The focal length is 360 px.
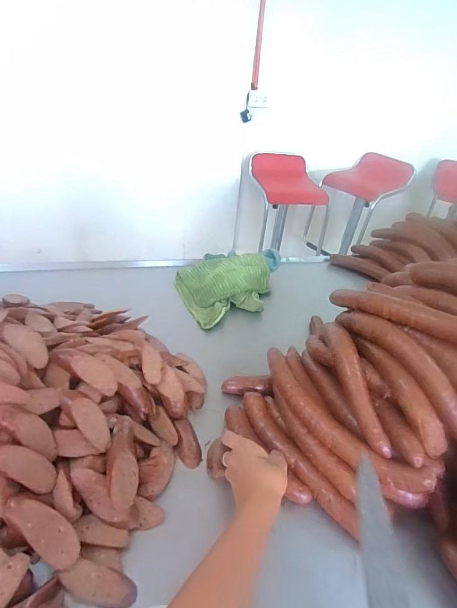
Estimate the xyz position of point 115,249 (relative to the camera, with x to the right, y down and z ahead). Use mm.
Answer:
(-765, -367, 2448)

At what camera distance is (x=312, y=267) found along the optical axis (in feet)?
3.769

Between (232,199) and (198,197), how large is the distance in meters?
0.228

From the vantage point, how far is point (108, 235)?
2.413 m

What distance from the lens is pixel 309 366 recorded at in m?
0.608

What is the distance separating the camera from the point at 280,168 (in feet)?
7.026

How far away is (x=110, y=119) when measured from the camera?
225.3 centimetres

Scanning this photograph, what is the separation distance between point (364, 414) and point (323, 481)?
0.112m

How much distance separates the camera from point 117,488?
0.440 m

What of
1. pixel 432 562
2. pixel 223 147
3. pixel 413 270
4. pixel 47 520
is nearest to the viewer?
pixel 47 520

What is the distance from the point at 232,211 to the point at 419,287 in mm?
1829

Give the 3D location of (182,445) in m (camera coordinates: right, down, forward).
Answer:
(-0.069, 0.213, 0.545)

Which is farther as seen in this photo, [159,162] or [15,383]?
[159,162]

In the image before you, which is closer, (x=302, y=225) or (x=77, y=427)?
(x=77, y=427)

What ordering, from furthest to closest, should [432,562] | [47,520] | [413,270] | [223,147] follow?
1. [223,147]
2. [413,270]
3. [432,562]
4. [47,520]

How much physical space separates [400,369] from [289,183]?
1803 millimetres

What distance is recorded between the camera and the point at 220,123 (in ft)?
7.118

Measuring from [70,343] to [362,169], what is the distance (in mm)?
2277

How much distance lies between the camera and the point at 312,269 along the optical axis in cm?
114.9

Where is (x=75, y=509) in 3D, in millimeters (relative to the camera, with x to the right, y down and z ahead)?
(-184, 248, 438)

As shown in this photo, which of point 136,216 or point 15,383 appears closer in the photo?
point 15,383

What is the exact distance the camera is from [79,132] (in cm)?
226.1

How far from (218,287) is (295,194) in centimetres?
142.3
